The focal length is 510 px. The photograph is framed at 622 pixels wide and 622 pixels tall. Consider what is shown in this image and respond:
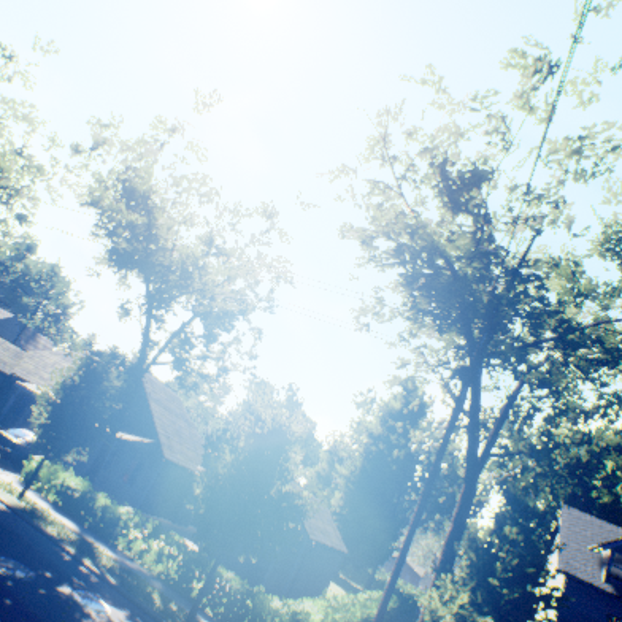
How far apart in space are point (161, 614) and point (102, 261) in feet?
61.1

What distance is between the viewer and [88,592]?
12982 mm

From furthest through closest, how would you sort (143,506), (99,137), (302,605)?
(143,506) → (99,137) → (302,605)

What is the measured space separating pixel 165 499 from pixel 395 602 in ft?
77.1

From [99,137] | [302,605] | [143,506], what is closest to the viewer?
[302,605]

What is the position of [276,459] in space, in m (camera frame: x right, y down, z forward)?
(-1.17, 4.68, 16.07)

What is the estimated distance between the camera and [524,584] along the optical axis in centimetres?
1344

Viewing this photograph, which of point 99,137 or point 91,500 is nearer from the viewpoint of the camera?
point 91,500

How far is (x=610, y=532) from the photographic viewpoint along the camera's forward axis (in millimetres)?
32043

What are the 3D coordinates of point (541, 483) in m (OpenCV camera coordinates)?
(9.35, 7.07, 21.96)

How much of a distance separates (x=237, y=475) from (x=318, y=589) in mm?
21048

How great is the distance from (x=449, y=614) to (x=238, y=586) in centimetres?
737

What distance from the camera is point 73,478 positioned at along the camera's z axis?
66.2ft

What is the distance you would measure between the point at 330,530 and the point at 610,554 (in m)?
15.4

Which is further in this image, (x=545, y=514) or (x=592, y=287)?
(x=545, y=514)

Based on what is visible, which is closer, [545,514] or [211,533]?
[211,533]

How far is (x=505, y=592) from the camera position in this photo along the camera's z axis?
41.2 feet

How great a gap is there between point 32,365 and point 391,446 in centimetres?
4021

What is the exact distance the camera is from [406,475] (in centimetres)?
6052

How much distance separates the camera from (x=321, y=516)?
1292 inches

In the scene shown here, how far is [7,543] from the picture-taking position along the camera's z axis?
13155mm

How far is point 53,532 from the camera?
15999 millimetres

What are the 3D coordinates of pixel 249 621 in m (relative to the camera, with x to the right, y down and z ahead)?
(-2.07, 10.06, 16.36)
